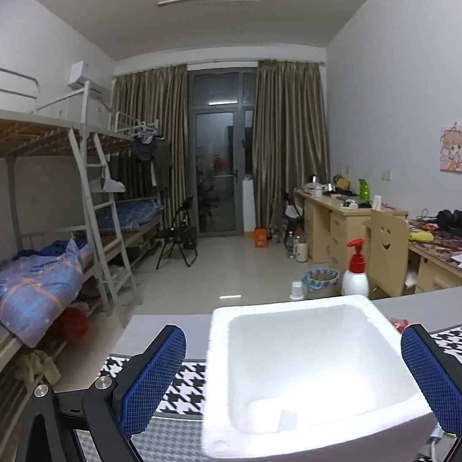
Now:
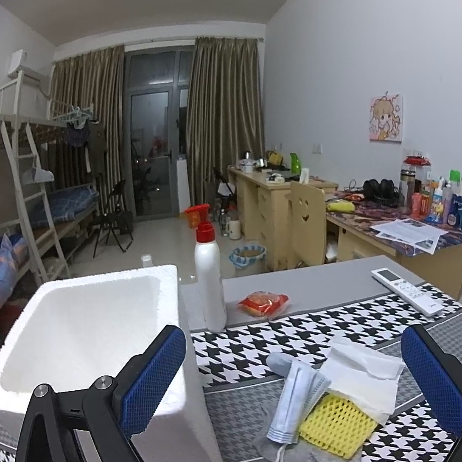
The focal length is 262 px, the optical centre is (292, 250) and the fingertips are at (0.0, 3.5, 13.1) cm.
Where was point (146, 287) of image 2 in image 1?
[341, 314]
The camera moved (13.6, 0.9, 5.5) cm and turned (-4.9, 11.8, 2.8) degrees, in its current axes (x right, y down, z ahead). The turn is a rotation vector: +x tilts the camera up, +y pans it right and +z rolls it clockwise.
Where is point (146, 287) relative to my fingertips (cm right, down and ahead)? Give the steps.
In image 1: (341, 314)
Lens distortion: too large to triangulate
Depth by eye ≈ 23.2 cm
Right of the camera ≈ -14.8 cm
Down from the camera ≈ 3.7 cm
From the fingertips = (right, down, depth) − fingertips = (-14.8, 3.7, 23.2) − (0.0, 3.5, 13.1) = (-14.8, 0.2, 10.1) cm
If I closed now, would that point be between the fingertips? no
